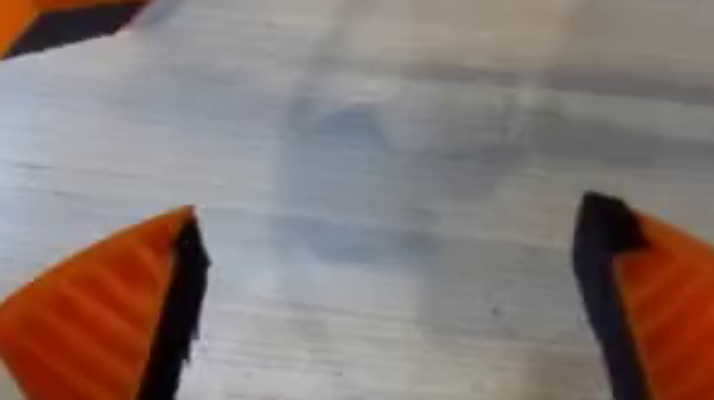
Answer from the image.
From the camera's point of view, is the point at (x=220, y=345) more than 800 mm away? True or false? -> false
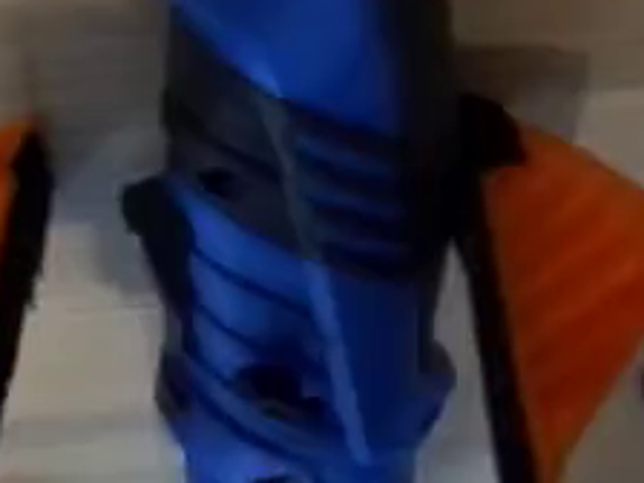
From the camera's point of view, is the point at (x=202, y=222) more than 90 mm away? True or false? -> true
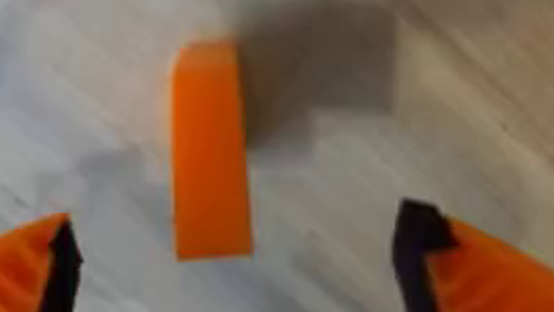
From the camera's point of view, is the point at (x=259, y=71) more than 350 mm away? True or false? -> false
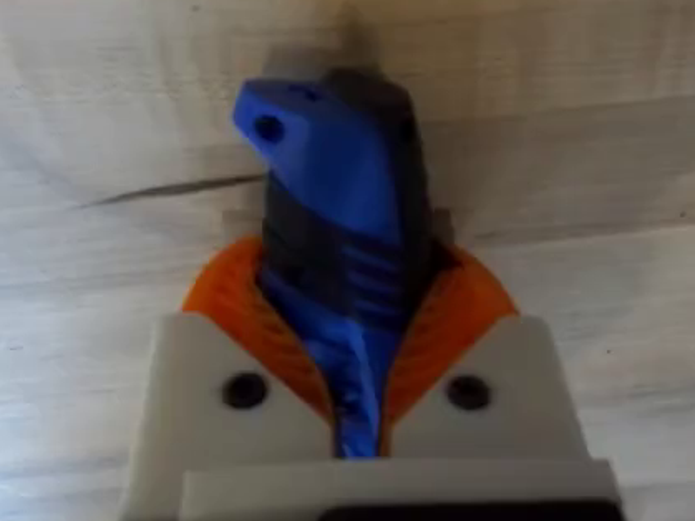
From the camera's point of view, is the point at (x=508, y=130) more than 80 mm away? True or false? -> true
